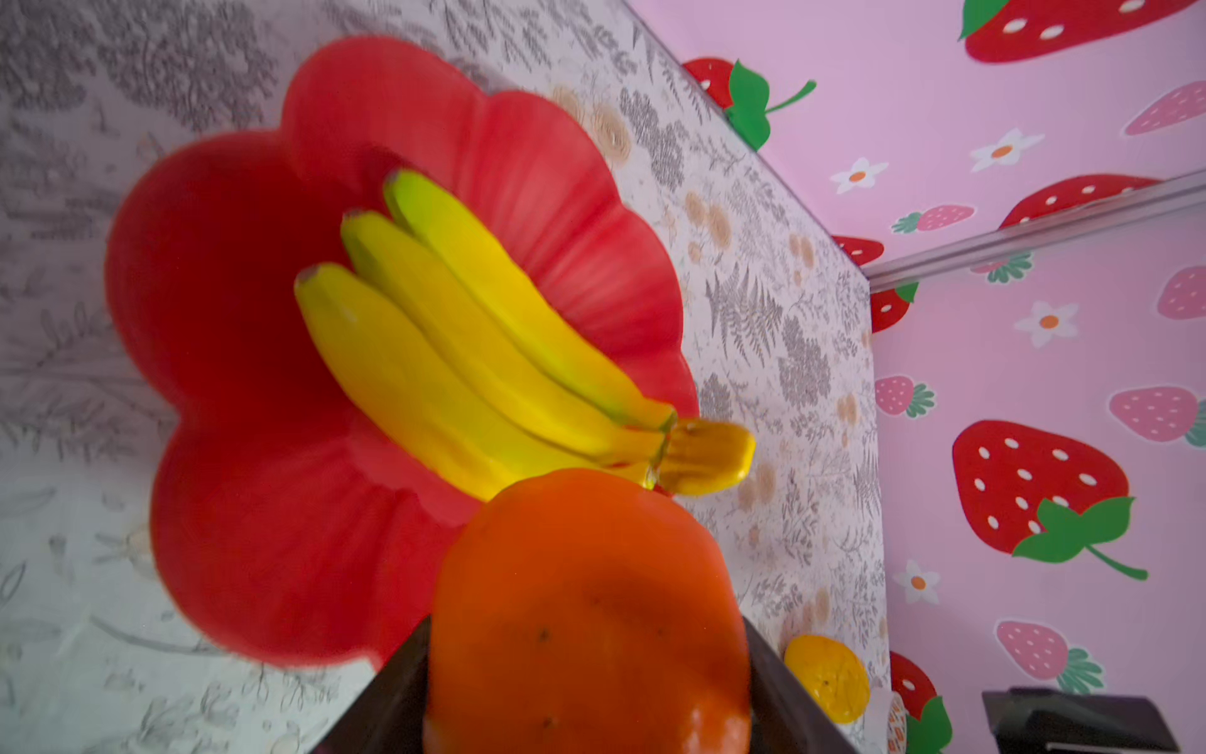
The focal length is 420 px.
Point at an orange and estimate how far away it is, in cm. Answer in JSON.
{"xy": [592, 653], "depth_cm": 6.4}
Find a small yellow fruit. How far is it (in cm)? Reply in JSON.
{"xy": [823, 663], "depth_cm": 38.1}
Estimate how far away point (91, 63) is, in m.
0.144
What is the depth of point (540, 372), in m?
0.200
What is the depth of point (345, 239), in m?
0.156
